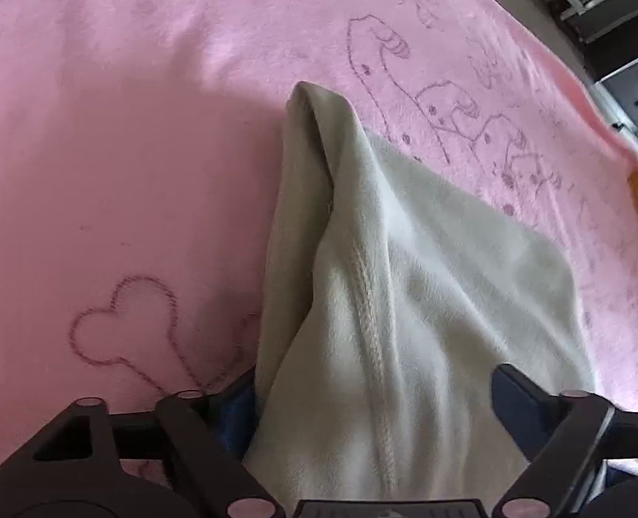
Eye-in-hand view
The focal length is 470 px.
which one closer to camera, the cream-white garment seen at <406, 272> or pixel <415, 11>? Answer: The cream-white garment seen at <406, 272>.
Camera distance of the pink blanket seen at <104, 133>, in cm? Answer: 15.4 cm.
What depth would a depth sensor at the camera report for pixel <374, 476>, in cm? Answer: 13.0 cm.
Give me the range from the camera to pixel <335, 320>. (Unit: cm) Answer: 13.3 cm.
